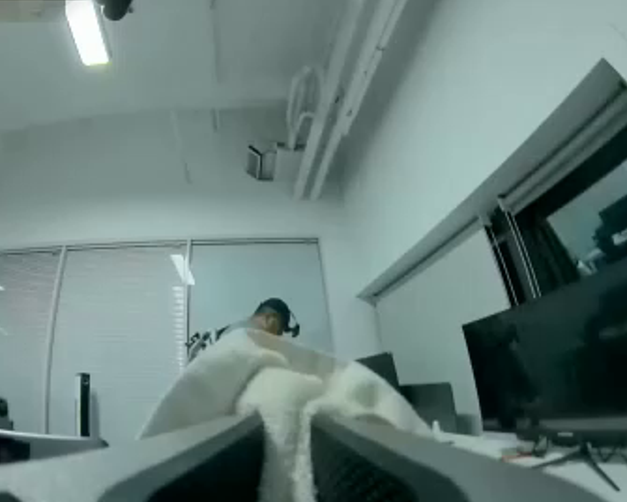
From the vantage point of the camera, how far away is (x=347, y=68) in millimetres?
1681

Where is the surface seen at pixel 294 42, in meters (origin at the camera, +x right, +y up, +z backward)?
(-0.131, 1.713, -2.070)

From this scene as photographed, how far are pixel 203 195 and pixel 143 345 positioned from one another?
142.4cm

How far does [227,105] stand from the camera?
2.56 m

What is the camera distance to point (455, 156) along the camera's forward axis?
1254 millimetres

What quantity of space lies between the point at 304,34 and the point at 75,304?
2873mm

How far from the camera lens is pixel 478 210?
1.28 meters

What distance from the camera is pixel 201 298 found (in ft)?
7.00

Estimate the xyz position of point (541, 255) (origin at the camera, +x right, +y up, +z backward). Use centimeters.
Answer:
(103.6, 0.1, -110.5)

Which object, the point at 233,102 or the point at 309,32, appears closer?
the point at 309,32

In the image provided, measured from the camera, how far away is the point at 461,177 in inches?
48.32

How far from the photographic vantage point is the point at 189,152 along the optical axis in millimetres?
2691

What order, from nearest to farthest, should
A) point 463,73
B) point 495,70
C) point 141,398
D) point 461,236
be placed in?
1. point 495,70
2. point 463,73
3. point 461,236
4. point 141,398

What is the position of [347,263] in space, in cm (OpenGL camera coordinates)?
(30.3, -10.8, -253.8)

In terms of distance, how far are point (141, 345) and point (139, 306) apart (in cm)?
32.0

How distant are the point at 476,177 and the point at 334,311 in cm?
153.1

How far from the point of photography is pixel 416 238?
1581 millimetres

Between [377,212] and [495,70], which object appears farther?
[377,212]

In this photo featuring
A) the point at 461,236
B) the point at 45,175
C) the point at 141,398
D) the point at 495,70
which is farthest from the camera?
the point at 45,175

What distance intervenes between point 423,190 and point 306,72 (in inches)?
48.38

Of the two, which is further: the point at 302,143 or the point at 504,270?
the point at 302,143

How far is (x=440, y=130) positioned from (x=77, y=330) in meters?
2.86

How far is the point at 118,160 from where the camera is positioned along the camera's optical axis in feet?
8.16
